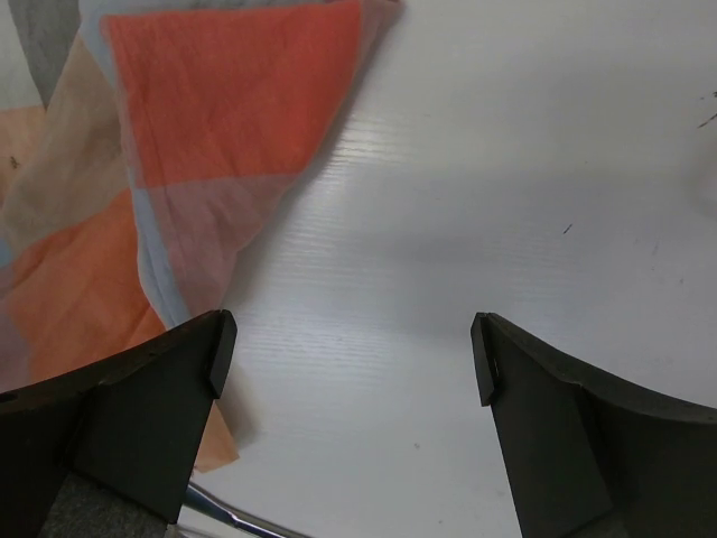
Question: Is the spot at (648, 188) in excess of 20 in from the lens?
Answer: no

Question: Does the spot at (175, 448) appear deeper in the image than the spot at (347, 57)?
Answer: no

Question: Hey, which is nearer the camera, the spot at (17, 251) or the spot at (658, 29)?
Answer: Closer: the spot at (658, 29)

Question: How far are the spot at (347, 57) and the spot at (529, 149) from each other in inches?
Answer: Looks like 3.8 in.

Question: distance camera the spot at (529, 149)
Use inches.
Answer: Depth: 8.5 in.

Question: Q: distance between the spot at (626, 95) and the spot at (17, 251) in inches?
Answer: They're about 12.4 in apart.

Question: Guess how far the spot at (626, 95) is from the lens. Use inches.
Answer: It's roughly 8.0 in from the lens.

Question: What's the spatial distance between the spot at (175, 448) and the spot at (658, 29) in inches?
Answer: That's roughly 9.8 in.

